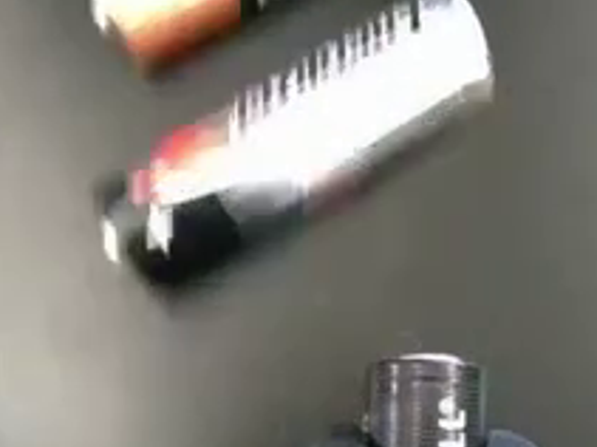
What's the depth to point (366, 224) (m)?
0.122 meters
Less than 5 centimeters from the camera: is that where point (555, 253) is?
no
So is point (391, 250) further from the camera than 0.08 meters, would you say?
yes
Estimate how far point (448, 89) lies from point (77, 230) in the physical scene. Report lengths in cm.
5.2 centimeters
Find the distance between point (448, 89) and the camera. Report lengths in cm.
12.2 centimeters
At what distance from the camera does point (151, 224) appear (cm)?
11.5 centimeters
